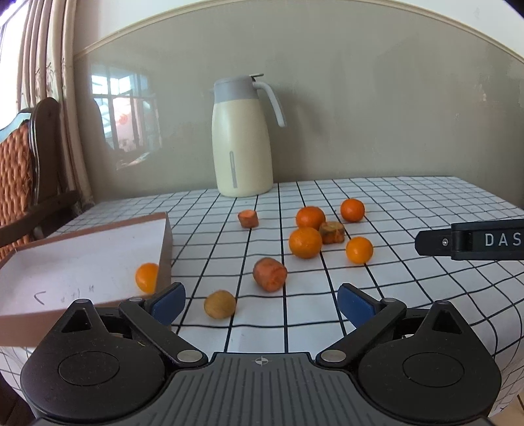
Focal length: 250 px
**Is the small brown fruit at (219, 303) or the white-lined box at (81, 259) the nearer one?**
the small brown fruit

**Tell me the distance from the viewpoint to the cream jug at (242, 141). Round it. Say it as you would aloud.**
forty-nine centimetres

**If you measured straight from the cream jug at (242, 141) to the small brown fruit at (219, 303) with a ruler, what would you get? Round it. Say it as you would aloud.**
thirty-eight centimetres

**How wide do my fingers need to spread to hold the small brown fruit at (219, 303)? Round it. Say it as you would aloud.**
three centimetres

